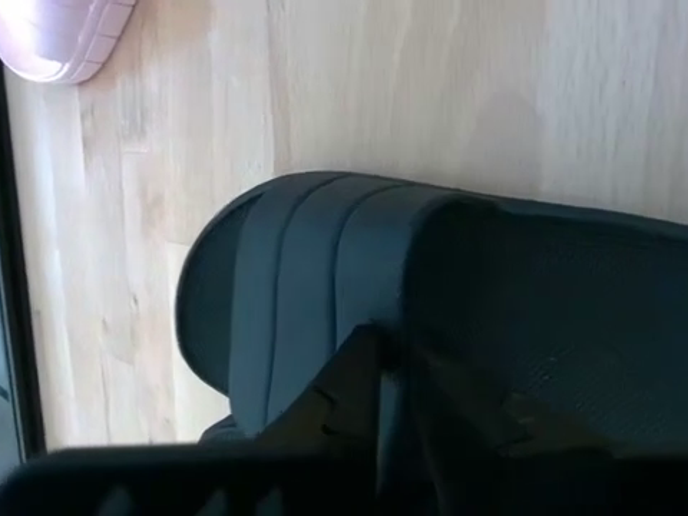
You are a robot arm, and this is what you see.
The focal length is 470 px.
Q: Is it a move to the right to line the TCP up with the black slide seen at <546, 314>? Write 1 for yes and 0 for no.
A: 1
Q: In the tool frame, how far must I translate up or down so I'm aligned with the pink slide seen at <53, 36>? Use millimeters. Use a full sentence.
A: The gripper's vertical error to the pink slide seen at <53, 36>, expressed in its own frame, is 89 millimeters up.
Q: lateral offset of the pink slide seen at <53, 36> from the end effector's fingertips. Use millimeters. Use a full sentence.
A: The side-to-side move that centers the gripper on the pink slide seen at <53, 36> is 193 millimeters to the left.
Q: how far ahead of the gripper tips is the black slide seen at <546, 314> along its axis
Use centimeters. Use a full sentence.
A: The black slide seen at <546, 314> lies ahead of the gripper tips, along the gripper axis, by 4.4 centimeters.
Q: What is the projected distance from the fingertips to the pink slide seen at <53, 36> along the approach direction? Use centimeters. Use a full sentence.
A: The forward offset of the pink slide seen at <53, 36> from the gripper's fingertips along the approach axis is 21.1 centimeters.
